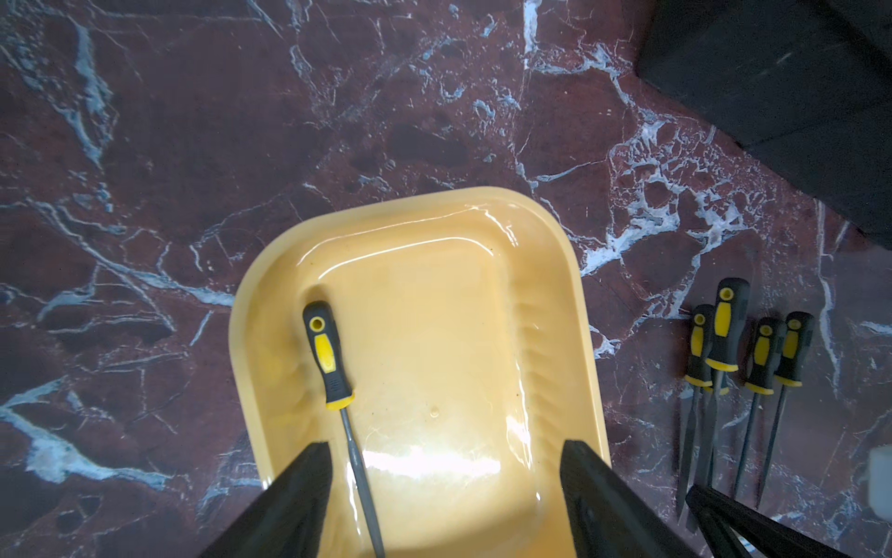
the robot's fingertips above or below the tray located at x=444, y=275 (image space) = below
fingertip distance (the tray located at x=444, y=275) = 12.4 centimetres
